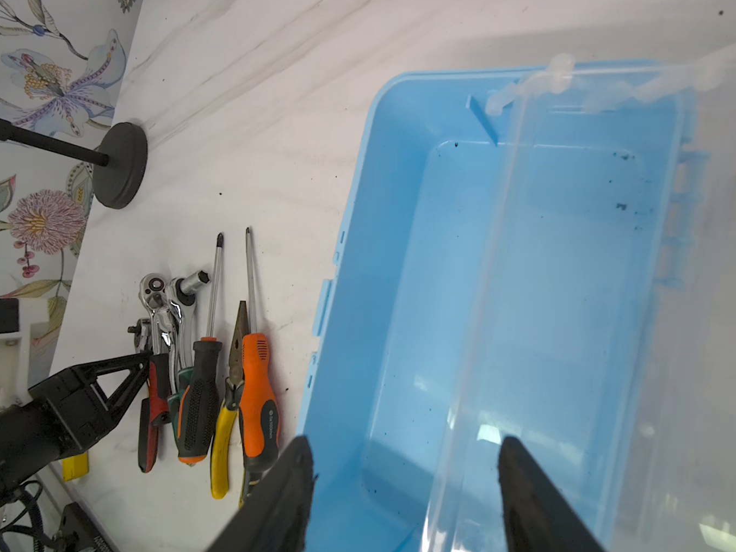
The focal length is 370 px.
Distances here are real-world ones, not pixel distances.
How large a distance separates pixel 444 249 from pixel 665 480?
0.17 metres

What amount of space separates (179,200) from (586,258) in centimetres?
43.5

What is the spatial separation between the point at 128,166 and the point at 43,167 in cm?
19.0

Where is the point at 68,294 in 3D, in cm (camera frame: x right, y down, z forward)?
(-48.0, 2.5, 64.5)

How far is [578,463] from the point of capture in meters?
0.20

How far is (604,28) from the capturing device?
204 millimetres

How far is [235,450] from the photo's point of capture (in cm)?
35.7

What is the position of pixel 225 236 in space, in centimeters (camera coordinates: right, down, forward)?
(-14.6, -4.1, 39.7)

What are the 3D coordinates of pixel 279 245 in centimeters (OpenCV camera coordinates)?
(-8.1, -2.9, 34.9)

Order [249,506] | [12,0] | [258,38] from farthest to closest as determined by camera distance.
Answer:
[12,0]
[258,38]
[249,506]

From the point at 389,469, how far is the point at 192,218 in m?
0.33

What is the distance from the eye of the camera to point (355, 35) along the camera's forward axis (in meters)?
0.32

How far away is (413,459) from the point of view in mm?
252

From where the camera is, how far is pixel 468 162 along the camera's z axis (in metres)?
0.24

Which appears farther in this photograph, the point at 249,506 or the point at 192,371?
the point at 192,371

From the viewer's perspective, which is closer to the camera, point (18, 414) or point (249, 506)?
point (249, 506)

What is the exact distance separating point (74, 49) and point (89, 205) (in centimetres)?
22.0

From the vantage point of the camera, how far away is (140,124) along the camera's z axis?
52.5 centimetres

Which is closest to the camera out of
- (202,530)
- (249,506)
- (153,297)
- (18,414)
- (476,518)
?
(249,506)

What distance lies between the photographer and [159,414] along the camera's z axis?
40.2 centimetres

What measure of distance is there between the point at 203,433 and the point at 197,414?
0.64 inches

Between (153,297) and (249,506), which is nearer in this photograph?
(249,506)

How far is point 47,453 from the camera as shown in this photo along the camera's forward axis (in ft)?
1.12
